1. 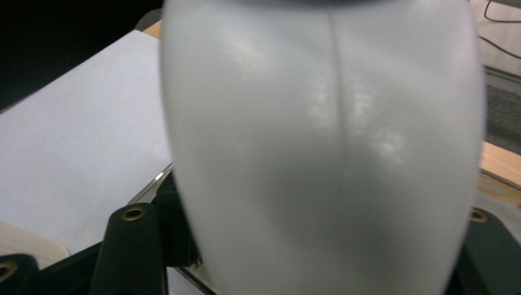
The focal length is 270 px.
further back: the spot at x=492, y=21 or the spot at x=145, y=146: the spot at x=492, y=21
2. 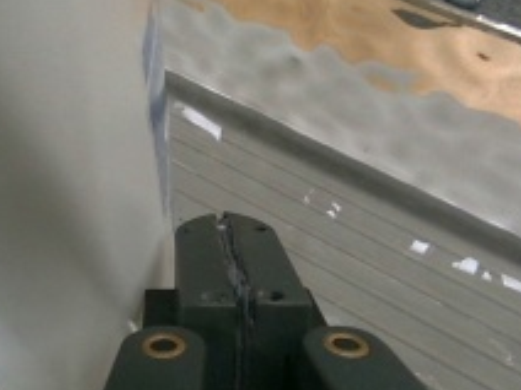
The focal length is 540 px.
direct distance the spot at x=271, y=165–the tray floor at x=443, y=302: 8 cm
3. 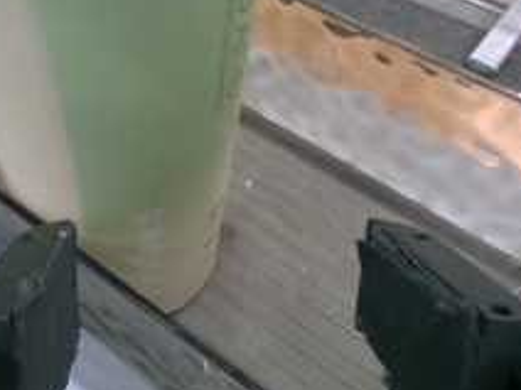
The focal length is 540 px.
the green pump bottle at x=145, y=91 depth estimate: 12 cm
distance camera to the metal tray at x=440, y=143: 25 cm
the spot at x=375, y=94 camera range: 25 cm
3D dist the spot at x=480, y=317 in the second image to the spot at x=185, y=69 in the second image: 15 cm
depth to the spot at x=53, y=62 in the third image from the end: 102 cm
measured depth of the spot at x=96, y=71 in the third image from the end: 34 cm
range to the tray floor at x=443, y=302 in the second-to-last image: 20 cm
